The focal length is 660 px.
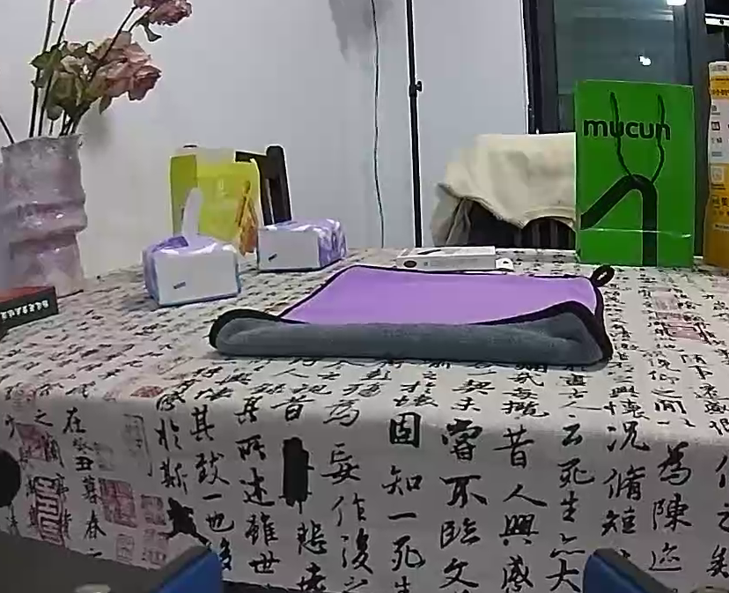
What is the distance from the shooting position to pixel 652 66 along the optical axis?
7.282 ft

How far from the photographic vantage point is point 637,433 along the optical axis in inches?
12.12

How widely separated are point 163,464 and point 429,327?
20.7 cm

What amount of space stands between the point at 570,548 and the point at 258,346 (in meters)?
0.269

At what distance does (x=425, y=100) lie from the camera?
7.401 feet

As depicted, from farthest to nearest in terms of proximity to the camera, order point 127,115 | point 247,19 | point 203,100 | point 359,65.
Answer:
1. point 359,65
2. point 247,19
3. point 203,100
4. point 127,115

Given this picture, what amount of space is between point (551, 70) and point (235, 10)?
4.206ft

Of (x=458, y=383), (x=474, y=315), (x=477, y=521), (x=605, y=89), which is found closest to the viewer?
(x=477, y=521)

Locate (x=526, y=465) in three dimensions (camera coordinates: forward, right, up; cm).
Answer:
(32.8, 8.5, -8.8)

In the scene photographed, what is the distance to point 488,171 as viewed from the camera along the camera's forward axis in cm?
176.4

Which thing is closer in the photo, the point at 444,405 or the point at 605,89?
the point at 444,405

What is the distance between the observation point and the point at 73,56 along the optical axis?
2.811ft

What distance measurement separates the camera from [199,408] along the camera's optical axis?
0.392 m

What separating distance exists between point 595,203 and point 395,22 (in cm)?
152.5

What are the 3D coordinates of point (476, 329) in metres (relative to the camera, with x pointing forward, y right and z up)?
(0.451, 0.078, -0.022)

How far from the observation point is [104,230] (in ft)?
3.812

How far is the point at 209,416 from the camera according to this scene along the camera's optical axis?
389mm

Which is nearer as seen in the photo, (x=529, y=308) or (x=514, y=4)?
(x=529, y=308)

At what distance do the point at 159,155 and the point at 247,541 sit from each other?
3.572 ft

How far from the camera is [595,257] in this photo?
90.7cm

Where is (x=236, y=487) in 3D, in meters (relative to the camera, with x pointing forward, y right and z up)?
(0.390, -0.081, -0.117)

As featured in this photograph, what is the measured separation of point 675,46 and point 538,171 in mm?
1018

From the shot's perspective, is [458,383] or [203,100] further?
[203,100]
